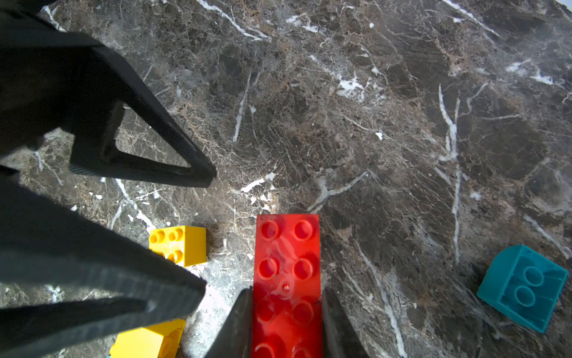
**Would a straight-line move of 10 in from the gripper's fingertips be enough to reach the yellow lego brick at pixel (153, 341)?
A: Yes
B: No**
A

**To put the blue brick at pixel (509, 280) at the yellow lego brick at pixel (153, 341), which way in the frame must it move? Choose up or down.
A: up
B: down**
B

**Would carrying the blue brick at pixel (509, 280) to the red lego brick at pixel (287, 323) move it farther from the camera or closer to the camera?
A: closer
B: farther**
A

